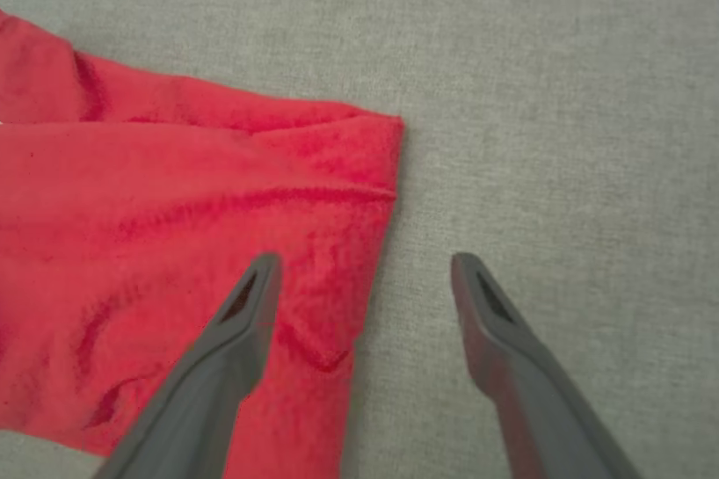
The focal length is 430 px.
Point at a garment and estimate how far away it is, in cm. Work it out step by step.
Pixel: (108, 236)
Edges: (70, 448), (140, 71)
Apparent size = sqrt((140 - 70)^2 + (448 - 71)^2) = 383 px
Real size: about 16.6 cm
Distance = focal length * real size / apparent size = 430 * 16.6 / 383 = 18.6 cm
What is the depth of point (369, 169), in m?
0.168
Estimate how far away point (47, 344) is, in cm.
16.6
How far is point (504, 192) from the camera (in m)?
0.167
